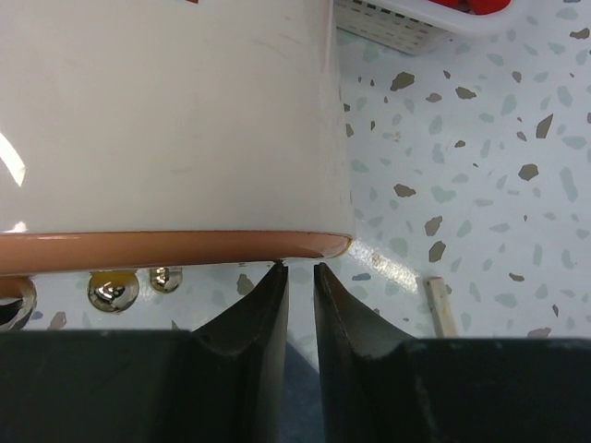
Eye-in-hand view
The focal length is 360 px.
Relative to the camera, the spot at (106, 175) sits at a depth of 9 centimeters.
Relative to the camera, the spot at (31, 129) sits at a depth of 9 centimeters.
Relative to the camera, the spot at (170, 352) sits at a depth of 3 centimeters.
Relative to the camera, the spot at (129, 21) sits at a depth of 9 centimeters.
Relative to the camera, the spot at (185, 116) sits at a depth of 10 centimeters.
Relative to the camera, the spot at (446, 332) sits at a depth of 31 centimeters.
